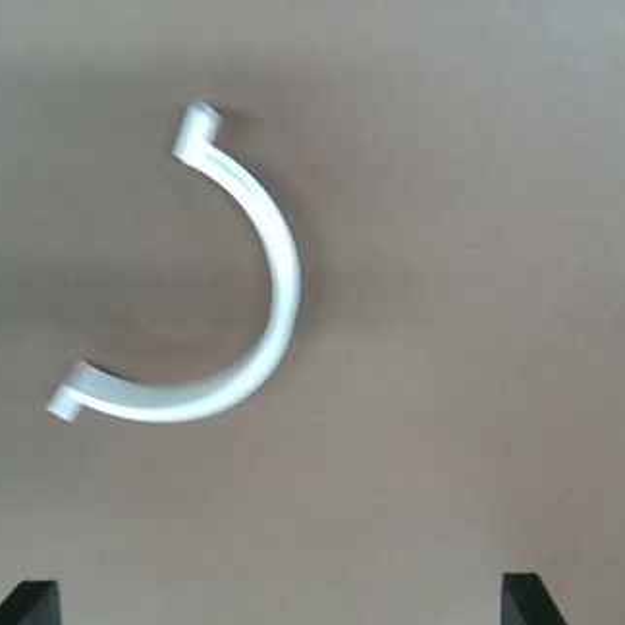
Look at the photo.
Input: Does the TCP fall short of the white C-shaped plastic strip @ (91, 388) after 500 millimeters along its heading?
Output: no
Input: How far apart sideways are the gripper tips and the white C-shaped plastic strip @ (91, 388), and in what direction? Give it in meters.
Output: left: 0.128
